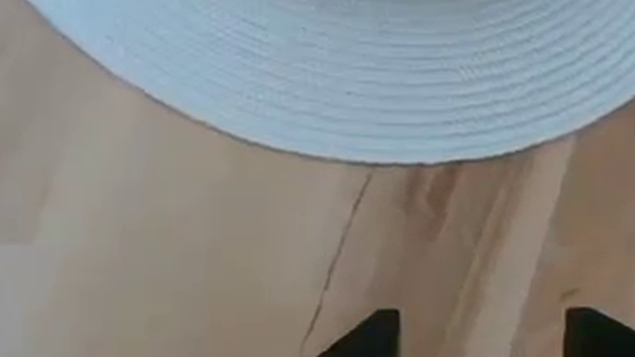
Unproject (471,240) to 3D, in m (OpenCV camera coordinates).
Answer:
(0.063, 0.025, 0.248)

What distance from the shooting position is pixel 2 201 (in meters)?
0.246

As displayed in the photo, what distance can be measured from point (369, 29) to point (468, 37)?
0.042 m

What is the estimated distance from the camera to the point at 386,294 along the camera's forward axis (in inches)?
9.53

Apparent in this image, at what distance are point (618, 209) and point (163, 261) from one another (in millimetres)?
186

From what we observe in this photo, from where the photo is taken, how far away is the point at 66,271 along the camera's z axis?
0.791 ft

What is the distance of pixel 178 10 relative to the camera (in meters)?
0.261

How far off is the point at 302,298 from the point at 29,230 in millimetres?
100

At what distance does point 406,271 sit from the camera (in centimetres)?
24.4

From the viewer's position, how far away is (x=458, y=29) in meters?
0.263

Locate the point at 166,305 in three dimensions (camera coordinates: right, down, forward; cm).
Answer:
(-5.4, 4.7, 23.9)

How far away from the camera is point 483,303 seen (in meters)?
0.242

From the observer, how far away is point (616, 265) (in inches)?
9.72

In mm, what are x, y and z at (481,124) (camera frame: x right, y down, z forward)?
(69, -23, 256)

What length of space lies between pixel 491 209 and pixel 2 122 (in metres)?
0.187

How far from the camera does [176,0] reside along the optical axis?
0.262m

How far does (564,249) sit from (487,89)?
0.246ft

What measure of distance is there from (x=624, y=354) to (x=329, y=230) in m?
0.174
